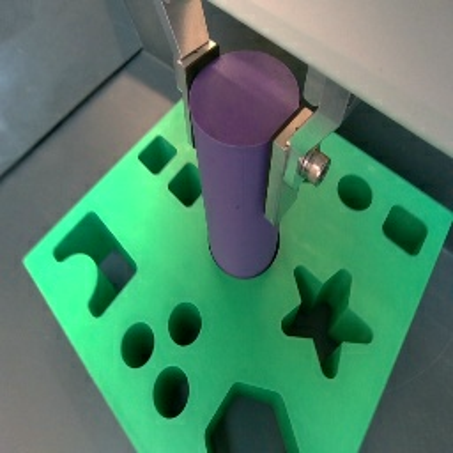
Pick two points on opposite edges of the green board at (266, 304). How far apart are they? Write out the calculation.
Real span: about 24.6 cm
Edge pixels: (61, 221), (394, 356)
Span in the image = sqrt((394 - 61)^2 + (356 - 221)^2) = 359 px
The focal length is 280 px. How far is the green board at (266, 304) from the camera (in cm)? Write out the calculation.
Depth = focal length * real span / span in the image = 280 * 24.6 / 359 = 19.2 cm
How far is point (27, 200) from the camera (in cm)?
29.4
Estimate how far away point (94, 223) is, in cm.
22.9
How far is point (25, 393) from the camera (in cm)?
21.5
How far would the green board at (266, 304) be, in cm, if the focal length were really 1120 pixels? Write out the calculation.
Depth = focal length * real span / span in the image = 1120 * 24.6 / 359 = 76.7 cm
